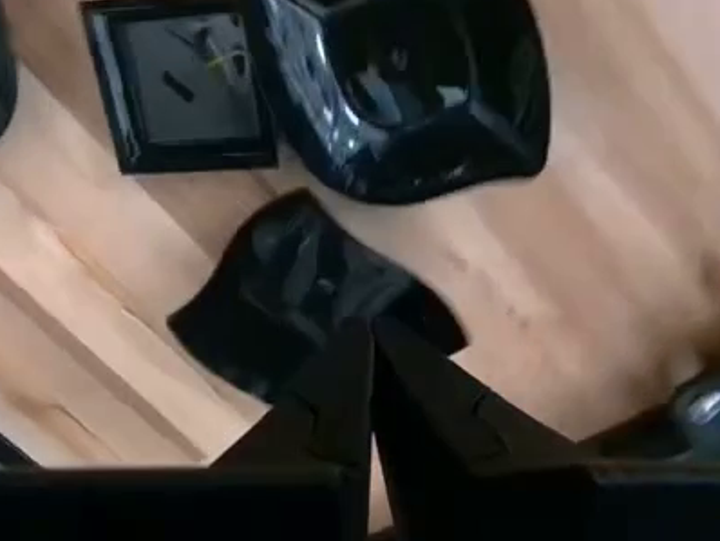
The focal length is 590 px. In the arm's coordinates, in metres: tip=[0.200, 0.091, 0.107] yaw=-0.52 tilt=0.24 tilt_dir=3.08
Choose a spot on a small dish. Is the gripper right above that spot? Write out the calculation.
Small dish: pixel (295, 295)
Spot straight below the gripper: (416, 170)
Gap right in the picture ≈ -0.042 m
Gap up in the picture ≈ -0.054 m
Picture right, in the arm's axes = (cos(yaw), sin(yaw)) = (cos(-0.52), sin(-0.52)) = (0.868, -0.497)
Picture up, in the arm's axes = (-sin(yaw), cos(yaw)) = (0.497, 0.868)
Move = gap right · picture right + gap up · picture up = -0.042 · (0.868, -0.497) + (-0.054) · (0.497, 0.868) = (-0.063, -0.026) m
New position = tip + move = (0.200, 0.091) + (-0.063, -0.026) = (0.137, 0.065) m
Distance to move = √((-0.063)² + (-0.026)²) = 0.068 m
Lined up (within 0.02 m)? 0.068 ≥ 0.02, so no
